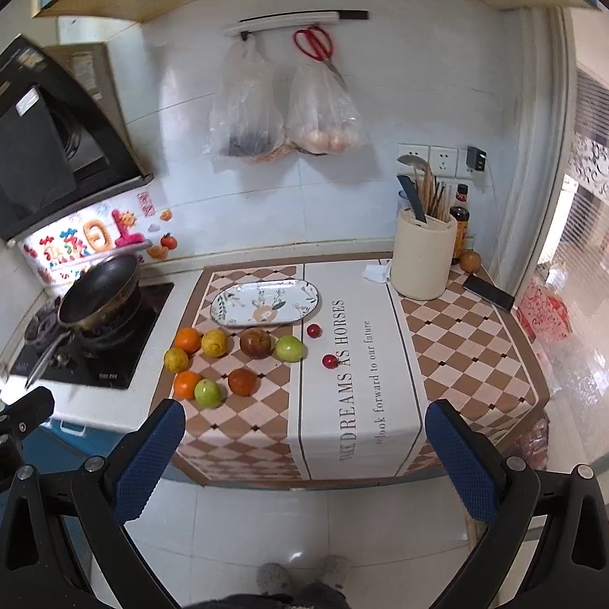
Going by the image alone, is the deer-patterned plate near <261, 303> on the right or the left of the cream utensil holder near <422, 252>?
left

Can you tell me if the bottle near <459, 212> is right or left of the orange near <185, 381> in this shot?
right

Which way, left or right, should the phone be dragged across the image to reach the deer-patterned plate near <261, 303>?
left

